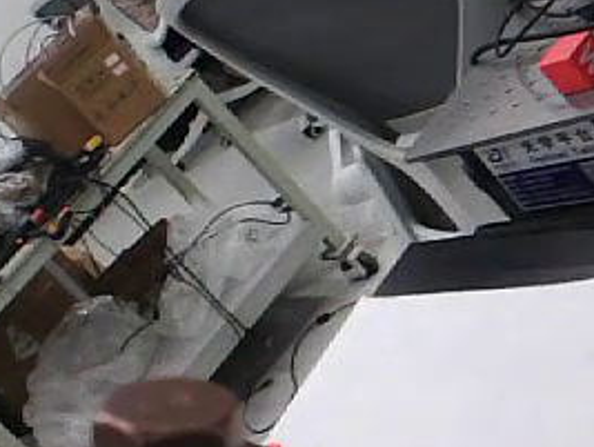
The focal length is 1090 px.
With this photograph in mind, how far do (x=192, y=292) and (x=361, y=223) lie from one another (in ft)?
1.529

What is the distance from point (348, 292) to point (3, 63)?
206.3cm

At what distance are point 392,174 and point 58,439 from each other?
128.7cm

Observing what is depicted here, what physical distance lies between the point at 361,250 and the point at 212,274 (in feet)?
1.206

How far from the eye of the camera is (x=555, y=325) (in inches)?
27.43

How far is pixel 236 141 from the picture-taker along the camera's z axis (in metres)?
2.700

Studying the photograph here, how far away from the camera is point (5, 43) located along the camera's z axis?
4085 millimetres

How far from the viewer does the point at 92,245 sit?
3123mm

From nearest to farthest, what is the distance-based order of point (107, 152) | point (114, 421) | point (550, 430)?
point (114, 421) < point (550, 430) < point (107, 152)

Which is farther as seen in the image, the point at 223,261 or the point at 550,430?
the point at 223,261

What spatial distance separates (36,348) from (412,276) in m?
2.079

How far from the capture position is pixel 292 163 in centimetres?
346.8

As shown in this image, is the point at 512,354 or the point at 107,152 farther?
the point at 107,152

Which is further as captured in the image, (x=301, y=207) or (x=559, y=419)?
(x=301, y=207)

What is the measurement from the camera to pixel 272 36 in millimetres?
1445

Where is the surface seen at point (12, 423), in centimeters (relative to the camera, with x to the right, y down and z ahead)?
(-70.9, 50.1, 266.0)

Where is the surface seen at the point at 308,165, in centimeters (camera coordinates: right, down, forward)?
(3.2, -17.5, 334.4)

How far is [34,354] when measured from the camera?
2.791 metres

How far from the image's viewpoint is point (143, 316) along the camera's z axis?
105.97 inches

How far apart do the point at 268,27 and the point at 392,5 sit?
18.1 centimetres

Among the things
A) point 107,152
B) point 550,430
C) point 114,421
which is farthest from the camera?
point 107,152

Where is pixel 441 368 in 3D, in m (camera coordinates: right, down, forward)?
(0.096, 0.097, 0.749)

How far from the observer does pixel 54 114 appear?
2577 millimetres
